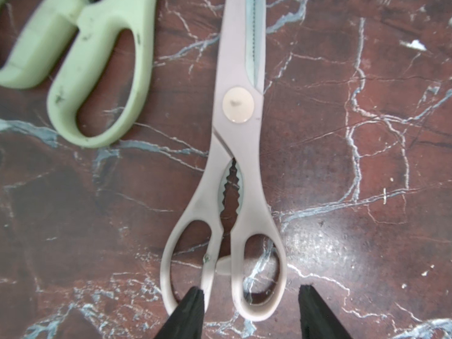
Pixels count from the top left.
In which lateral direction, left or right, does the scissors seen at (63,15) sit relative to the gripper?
Left.
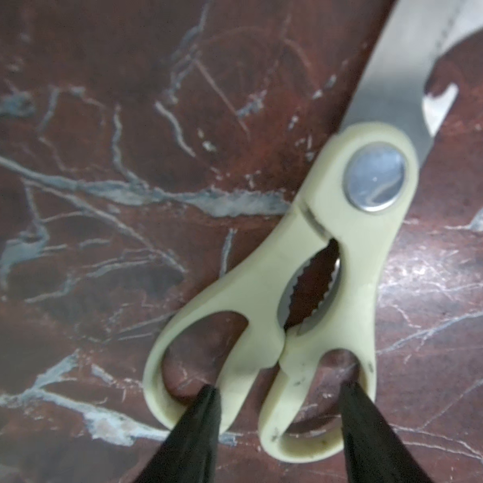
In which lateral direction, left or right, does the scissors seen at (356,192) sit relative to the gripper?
Right.
